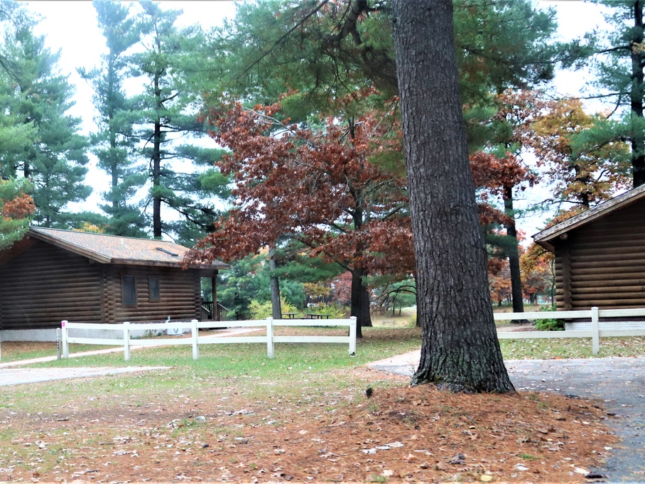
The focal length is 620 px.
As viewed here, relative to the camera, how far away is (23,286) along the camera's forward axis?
2731cm

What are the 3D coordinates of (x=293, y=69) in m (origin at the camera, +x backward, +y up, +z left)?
(-11.47, 3.19, 0.53)

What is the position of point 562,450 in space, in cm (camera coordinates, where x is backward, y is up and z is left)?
(-540, -181, -209)

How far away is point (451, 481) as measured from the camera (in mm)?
4813

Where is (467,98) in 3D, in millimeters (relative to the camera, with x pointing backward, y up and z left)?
(-11120, 2571, -2602)

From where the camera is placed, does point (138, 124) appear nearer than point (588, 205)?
No

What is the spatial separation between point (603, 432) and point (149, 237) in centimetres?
3556

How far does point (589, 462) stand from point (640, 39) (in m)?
21.9

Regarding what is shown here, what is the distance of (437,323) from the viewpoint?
281 inches

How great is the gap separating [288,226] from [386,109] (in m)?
7.89

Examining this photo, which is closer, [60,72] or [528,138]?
[528,138]

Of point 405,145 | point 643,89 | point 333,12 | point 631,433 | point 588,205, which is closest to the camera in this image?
point 631,433

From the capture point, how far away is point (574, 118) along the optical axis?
27248mm

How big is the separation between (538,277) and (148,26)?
30.4 metres

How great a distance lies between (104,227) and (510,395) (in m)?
36.2

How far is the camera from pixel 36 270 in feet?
89.0

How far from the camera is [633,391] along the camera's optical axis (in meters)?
8.03

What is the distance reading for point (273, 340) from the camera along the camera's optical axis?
16.1m

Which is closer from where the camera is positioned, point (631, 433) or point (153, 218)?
point (631, 433)

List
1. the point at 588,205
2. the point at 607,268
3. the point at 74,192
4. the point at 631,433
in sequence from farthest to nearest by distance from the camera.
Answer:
1. the point at 74,192
2. the point at 588,205
3. the point at 607,268
4. the point at 631,433

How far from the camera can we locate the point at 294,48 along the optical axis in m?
11.0

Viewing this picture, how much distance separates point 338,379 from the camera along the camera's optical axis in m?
11.0

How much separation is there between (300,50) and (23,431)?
7491 millimetres
